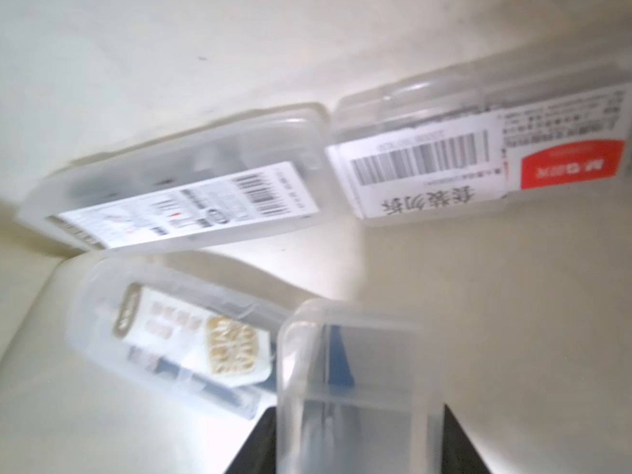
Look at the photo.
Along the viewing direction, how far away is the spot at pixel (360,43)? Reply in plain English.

About 0.072m from the camera.

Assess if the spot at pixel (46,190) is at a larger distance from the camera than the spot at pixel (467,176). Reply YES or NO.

YES.

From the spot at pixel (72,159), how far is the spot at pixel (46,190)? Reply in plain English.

That's roughly 0.019m.

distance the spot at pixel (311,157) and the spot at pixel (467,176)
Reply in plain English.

It's about 0.043m.

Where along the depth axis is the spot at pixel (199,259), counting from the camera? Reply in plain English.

That's 0.131m.

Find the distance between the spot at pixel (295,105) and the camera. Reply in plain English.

The camera is 0.084m from the spot at pixel (295,105).

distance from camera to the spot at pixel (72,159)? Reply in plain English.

The camera is 0.107m from the spot at pixel (72,159).

